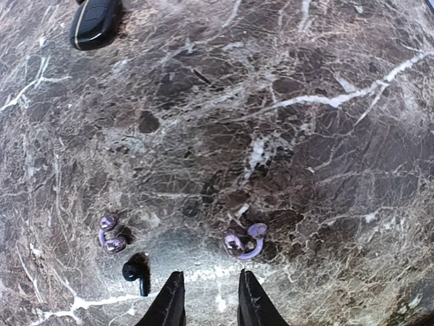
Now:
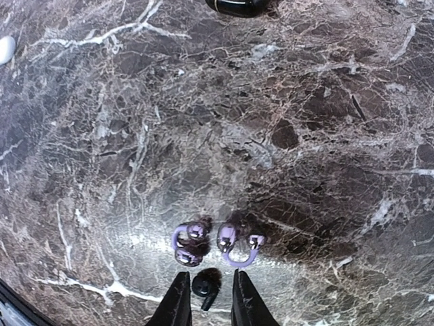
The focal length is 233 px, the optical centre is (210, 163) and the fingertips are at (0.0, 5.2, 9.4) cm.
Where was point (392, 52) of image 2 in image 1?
[224, 20]
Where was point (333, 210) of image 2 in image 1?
[209, 167]
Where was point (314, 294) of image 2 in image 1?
[230, 250]
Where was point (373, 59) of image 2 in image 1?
[206, 33]
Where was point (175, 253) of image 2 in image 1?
[104, 248]
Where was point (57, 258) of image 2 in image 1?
[30, 297]
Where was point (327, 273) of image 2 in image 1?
[231, 226]
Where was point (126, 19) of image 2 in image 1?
[29, 79]
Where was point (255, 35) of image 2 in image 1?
[113, 57]
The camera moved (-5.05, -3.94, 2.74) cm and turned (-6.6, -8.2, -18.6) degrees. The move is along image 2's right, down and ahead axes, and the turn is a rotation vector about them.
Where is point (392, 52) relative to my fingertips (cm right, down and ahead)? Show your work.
In image 1: (224, 20)
Lens distortion: too large to triangulate
Estimated depth ≈ 10.5 cm
Right of the camera ≈ 11.7 cm
Down from the camera ≈ -7.1 cm
From the fingertips = (right, down, depth) − fingertips = (11.7, -7.1, 10.5) − (0.0, 5.2, 9.4) = (11.7, -12.3, 1.1) cm
If I closed now, would that point be between the fingertips? no
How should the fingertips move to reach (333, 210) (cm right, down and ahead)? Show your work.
In image 1: (209, 167)
Lens distortion: too large to triangulate
Estimated depth ≈ 12.2 cm
Right of the camera ≈ 7.3 cm
Down from the camera ≈ 2.8 cm
From the fingertips = (right, down, depth) − fingertips = (7.3, 2.8, 12.2) − (0.0, 5.2, 9.4) = (7.3, -2.4, 2.8) cm
If I closed now, would that point be between the fingertips? no
